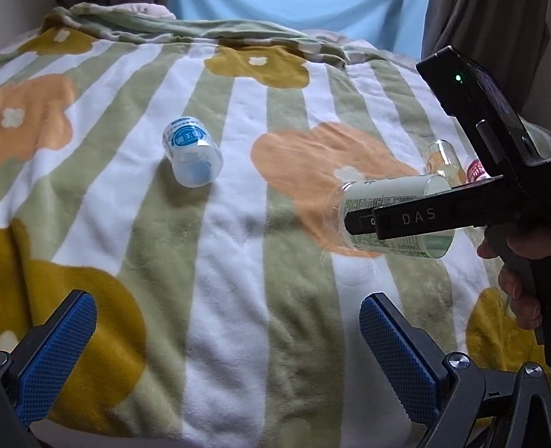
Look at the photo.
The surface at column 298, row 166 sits 45.6 centimetres from the camera.
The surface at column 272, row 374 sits 24.2 centimetres from the camera.
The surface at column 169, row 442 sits 19.4 centimetres from the camera.
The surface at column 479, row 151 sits 15.0 centimetres from the camera.
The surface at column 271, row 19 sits 107.5 centimetres from the camera.
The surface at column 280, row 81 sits 66.3 centimetres from the camera.
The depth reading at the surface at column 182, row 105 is 53.9 centimetres.
